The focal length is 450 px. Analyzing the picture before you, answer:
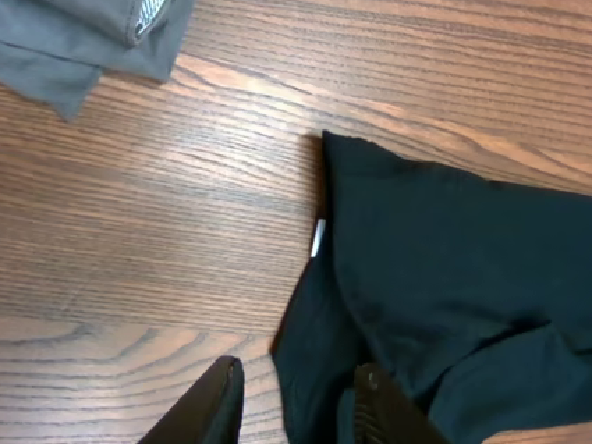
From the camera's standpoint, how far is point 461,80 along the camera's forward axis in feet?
1.029

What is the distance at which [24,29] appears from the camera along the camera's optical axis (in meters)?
0.208

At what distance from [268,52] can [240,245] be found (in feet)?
0.388

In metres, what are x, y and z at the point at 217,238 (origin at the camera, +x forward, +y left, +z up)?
(0.277, 0.048, -0.010)

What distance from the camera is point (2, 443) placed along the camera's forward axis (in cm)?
25.6

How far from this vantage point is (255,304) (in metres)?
0.291

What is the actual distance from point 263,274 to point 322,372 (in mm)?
81

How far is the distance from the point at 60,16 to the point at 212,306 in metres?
0.175

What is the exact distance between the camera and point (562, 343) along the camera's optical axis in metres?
0.357

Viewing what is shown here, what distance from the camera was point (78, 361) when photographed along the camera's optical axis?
26.2 cm

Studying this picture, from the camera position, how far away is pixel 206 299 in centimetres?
28.1

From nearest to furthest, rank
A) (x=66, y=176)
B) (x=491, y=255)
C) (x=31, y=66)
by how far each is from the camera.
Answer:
(x=31, y=66)
(x=66, y=176)
(x=491, y=255)

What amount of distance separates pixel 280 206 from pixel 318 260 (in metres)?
0.044

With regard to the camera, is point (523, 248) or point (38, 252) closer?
point (38, 252)

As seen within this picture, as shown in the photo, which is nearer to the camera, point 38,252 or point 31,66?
point 31,66

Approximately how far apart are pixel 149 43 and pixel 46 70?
51mm

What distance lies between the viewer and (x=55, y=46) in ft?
0.707

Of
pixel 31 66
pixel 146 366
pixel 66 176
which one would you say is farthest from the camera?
pixel 146 366

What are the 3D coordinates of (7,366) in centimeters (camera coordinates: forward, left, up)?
(25.1, 16.0, -8.0)

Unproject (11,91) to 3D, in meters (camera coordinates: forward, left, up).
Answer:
(0.233, 0.147, 0.068)

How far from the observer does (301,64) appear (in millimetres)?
277

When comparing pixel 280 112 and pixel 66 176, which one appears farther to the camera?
pixel 280 112

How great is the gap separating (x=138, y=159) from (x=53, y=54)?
0.216 feet
